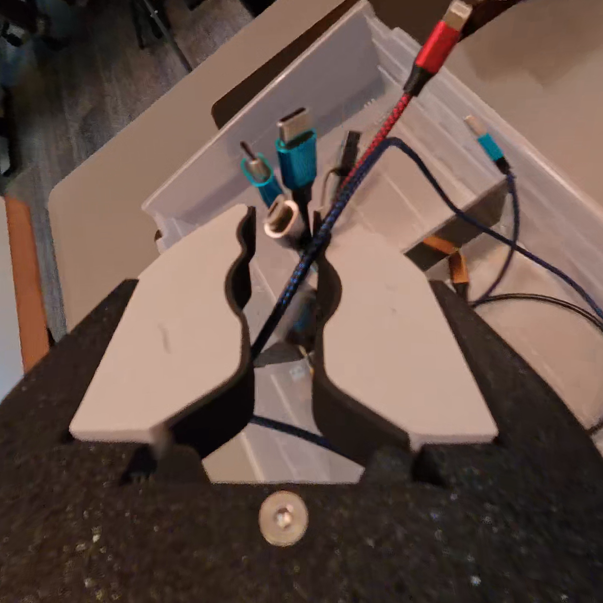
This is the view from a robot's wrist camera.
Looking at this photo, would you say the silver plug at <280, 216> is nearer to the camera than the small grey hub at <302, 322>? Reply YES or NO.
YES
Of the surface at <148, 377> and the dark block at <475, 216>, which has the smaller depth? Answer in a sentence.
That would be the surface at <148, 377>.
Is it the surface at <117, 410> or the surface at <566, 83> that's farther from the camera? Tell me briefly.
Farther: the surface at <566, 83>
The surface at <329, 411> or the surface at <91, 289>: which one is farther away from the camera? Answer in a sentence.
I think the surface at <91, 289>.
How far are the dark block at <475, 216> and the silver plug at <280, 216> from each other? I need it in meters. Answer in a sentence.
They're about 0.173 metres apart.
